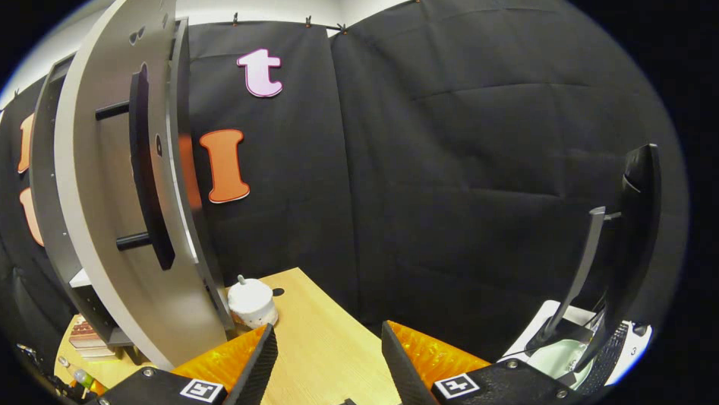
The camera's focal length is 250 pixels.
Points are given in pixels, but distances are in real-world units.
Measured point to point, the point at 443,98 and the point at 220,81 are 259 millimetres apart.
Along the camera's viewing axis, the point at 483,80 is 190 millimetres out.
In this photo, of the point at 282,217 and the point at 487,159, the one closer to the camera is the point at 487,159.
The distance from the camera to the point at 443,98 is 229 millimetres.
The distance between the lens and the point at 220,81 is 226 millimetres.
